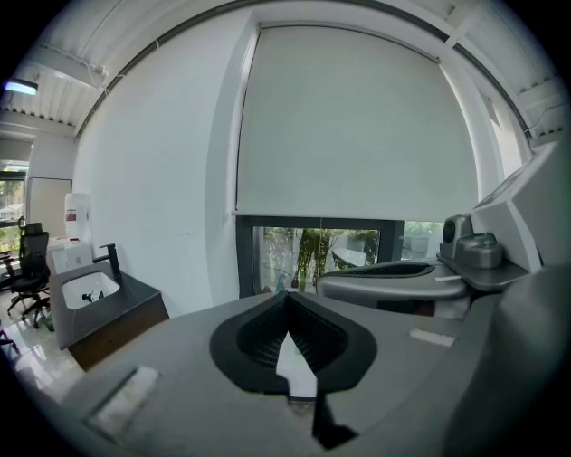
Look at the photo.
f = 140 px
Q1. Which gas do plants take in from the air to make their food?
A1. Carbon dioxide

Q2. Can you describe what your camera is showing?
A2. A fisheye view of a bright white room with a large pale blind over a window, a sink with a black faucet and an office chair to the left, and grey equipment in the foreground.

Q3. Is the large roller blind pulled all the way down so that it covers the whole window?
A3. No, it's partly raised.

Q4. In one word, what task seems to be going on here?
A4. Unclear

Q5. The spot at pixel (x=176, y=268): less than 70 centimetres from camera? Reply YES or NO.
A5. YES

